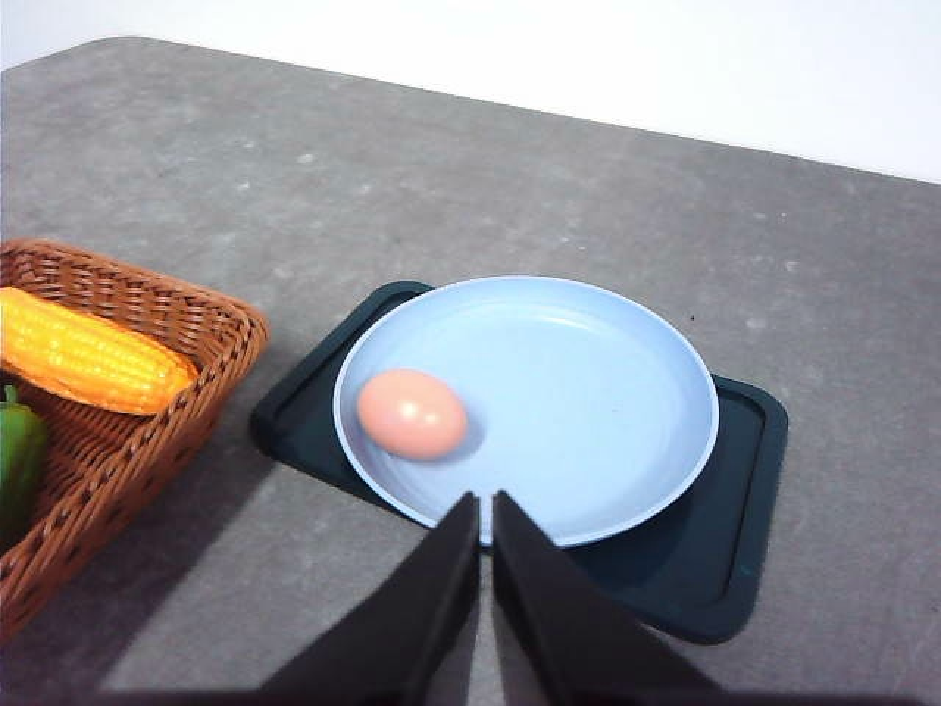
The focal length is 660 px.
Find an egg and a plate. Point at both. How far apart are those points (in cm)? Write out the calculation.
Egg: pixel (409, 412), depth ≈ 31.8 cm
Plate: pixel (590, 400), depth ≈ 37.3 cm
Gap across the image ≈ 9.5 cm
Depth gap = 37.3 - 31.8 = 5.5 cm
Distance = √(gap across the image² + depth gap²) = √(9.5² + 5.5²) = 11.0 cm
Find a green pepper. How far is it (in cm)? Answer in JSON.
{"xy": [24, 434], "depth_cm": 30.3}
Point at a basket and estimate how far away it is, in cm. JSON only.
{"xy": [109, 462], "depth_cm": 26.9}
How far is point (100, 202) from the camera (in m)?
0.544
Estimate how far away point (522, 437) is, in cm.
35.4
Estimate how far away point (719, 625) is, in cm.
28.2
